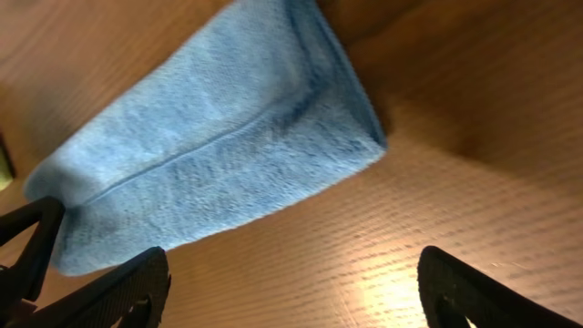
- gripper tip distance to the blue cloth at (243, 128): 0.092 meters
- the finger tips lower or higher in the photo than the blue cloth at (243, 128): lower
